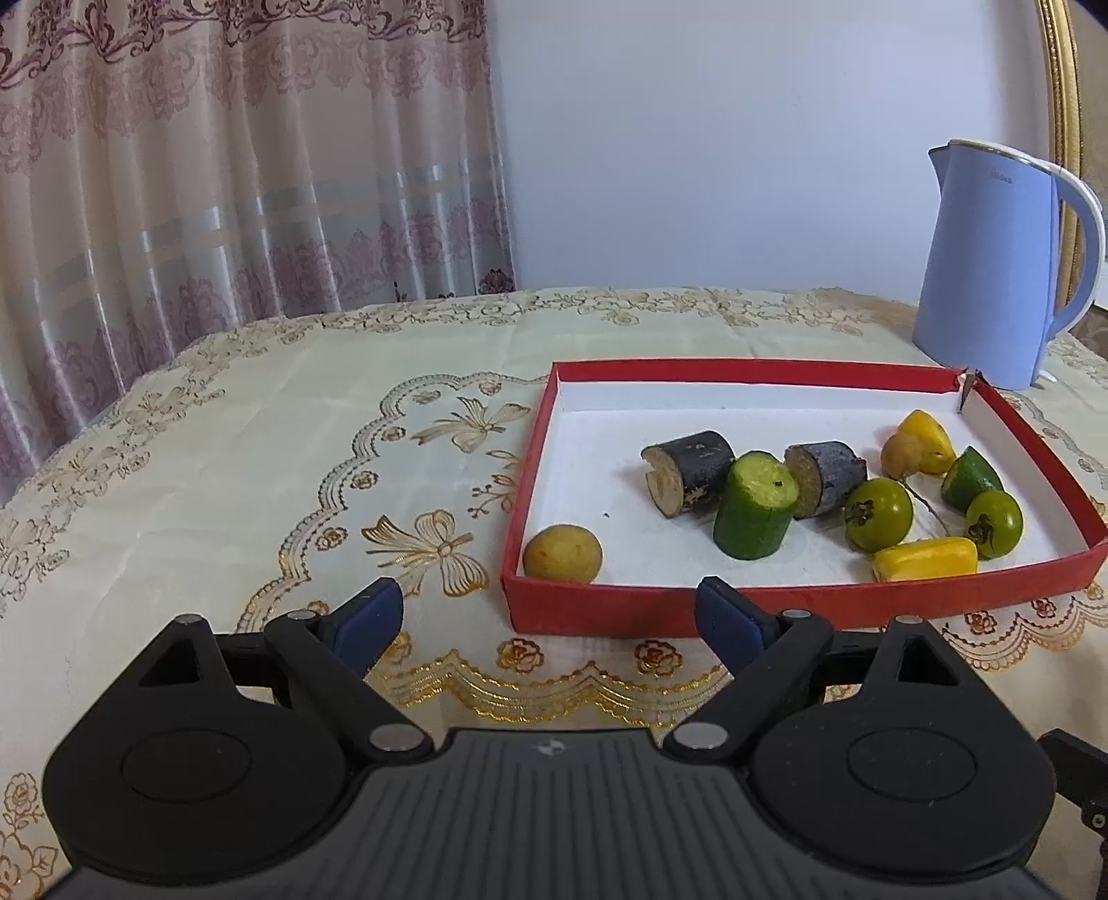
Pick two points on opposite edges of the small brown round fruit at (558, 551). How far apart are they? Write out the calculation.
True span: about 3.1 cm
Edges: (524, 548), (602, 556)
Span in pixels = sqrt((602 - 524)^2 + (556 - 548)^2) = 78 px
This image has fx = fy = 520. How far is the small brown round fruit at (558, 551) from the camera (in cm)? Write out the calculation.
Depth = focal length * true span / span in pixels = 520 * 3.1 / 78 = 20.7 cm
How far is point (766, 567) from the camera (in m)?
0.217
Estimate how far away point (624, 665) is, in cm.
18.5
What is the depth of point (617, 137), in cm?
103.0
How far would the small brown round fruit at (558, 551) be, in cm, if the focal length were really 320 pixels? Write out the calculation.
Depth = focal length * true span / span in pixels = 320 * 3.1 / 78 = 12.7 cm
